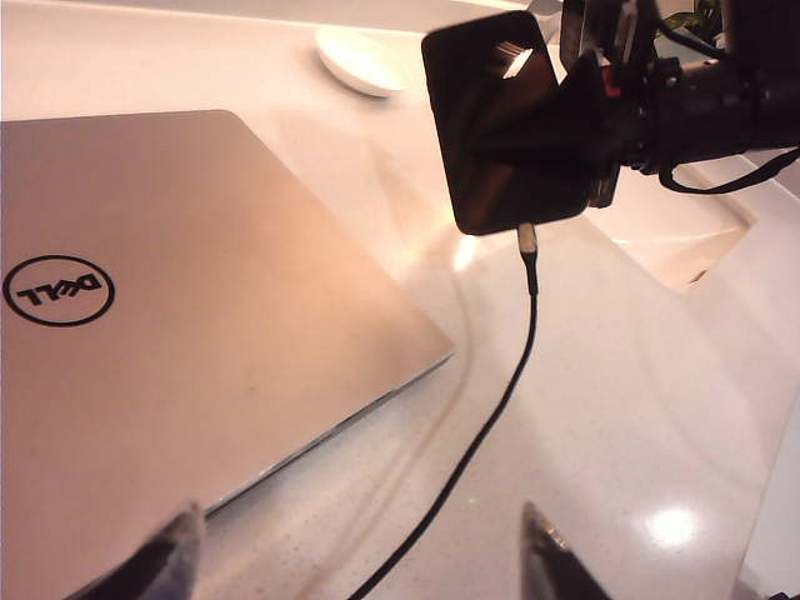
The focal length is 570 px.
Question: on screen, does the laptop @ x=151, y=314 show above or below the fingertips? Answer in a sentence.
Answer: In the image, the laptop @ x=151, y=314 is above the fingertips.

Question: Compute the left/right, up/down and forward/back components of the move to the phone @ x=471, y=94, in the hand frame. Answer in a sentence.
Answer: The move is 2 inches to the right, 1 inch up and 12 inches forward.

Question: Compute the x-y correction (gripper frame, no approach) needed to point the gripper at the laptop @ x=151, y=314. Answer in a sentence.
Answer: The in-plane displacement from the gripper axis to the laptop @ x=151, y=314 amounts to 4 inches to the left and 2 inches down.

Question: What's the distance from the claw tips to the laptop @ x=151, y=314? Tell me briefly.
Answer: roughly 8 inches

